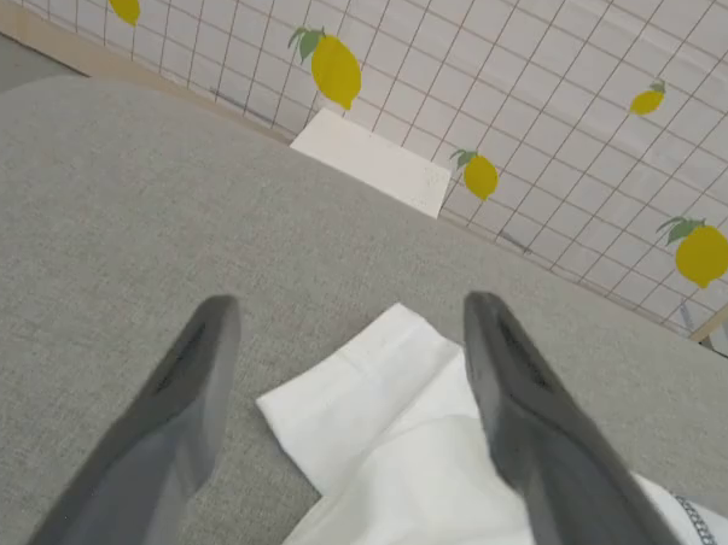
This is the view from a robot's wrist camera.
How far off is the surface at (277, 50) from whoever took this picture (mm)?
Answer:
approx. 857 millimeters
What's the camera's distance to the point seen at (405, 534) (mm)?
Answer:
approx. 200 millimeters
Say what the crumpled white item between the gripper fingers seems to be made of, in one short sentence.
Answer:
It seems to be made of soft fabric.
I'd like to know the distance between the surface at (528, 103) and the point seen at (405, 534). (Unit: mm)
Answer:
approx. 721 millimeters
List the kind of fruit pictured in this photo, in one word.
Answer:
Lemon
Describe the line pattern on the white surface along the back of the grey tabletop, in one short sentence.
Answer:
It has a grid of thin dark lines forming squares.
